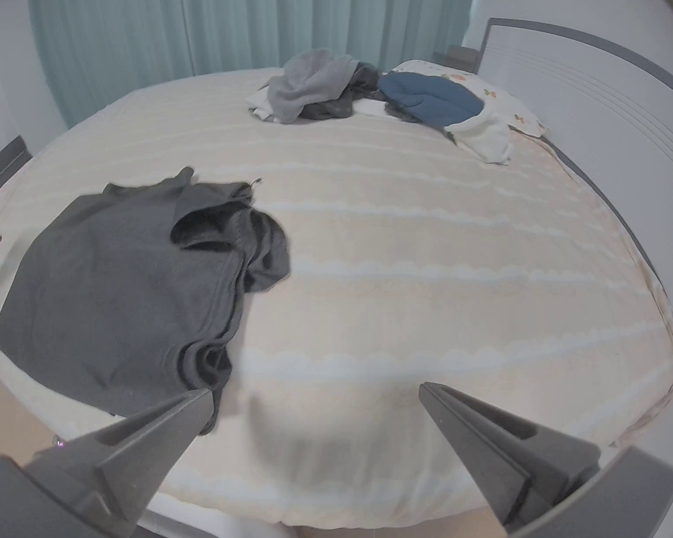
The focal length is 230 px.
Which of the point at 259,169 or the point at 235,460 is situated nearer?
the point at 235,460

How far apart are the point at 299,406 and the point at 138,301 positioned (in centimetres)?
13.7

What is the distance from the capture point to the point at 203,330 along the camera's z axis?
0.129 metres

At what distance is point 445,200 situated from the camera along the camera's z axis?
25.6 cm

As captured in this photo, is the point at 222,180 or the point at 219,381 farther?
the point at 222,180

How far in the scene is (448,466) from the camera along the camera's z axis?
3.98 inches

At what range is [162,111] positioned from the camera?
0.443 meters

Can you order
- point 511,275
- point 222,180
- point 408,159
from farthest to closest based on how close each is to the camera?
point 408,159, point 222,180, point 511,275

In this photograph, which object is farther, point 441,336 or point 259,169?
point 259,169

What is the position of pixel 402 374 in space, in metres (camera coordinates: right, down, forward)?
(0.043, 0.066, 0.134)

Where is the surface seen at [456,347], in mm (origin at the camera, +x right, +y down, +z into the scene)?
(87, 55, 149)

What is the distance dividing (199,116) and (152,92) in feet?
2.593

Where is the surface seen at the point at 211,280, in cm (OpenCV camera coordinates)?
(-9.3, 0.8, 15.3)

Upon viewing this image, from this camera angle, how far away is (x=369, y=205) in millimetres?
233

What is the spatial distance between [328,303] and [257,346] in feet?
0.186

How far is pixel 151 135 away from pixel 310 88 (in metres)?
0.335

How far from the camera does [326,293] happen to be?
0.539ft

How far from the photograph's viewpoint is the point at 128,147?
30.5 centimetres

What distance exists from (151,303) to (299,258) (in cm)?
11.9

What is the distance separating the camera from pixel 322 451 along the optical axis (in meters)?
0.102

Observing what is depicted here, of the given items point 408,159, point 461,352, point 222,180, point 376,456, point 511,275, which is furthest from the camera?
point 408,159

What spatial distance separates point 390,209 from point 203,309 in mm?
198

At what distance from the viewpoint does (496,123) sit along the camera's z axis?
31.5 cm
